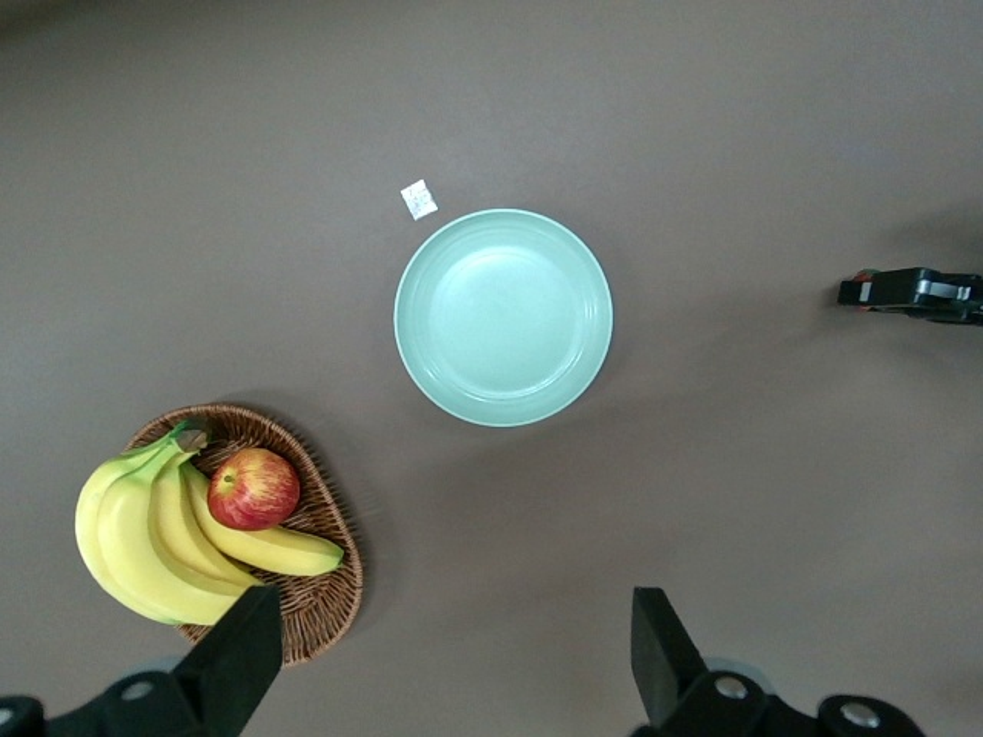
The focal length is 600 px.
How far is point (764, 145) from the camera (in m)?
0.534
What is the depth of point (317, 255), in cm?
55.0
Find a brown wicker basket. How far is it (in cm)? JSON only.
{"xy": [315, 601], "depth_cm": 60.5}
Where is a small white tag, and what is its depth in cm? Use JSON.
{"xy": [418, 198], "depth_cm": 54.2}
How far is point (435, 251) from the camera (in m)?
0.535
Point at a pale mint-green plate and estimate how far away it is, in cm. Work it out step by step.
Pixel: (503, 318)
Edge pixels: (393, 318), (612, 318)
Span in pixels = 612 - 393 = 219 px
Real span ≈ 19.8 cm
Depth = focal length · real span / span in pixels = 600 · 19.8 / 219 = 54.2 cm
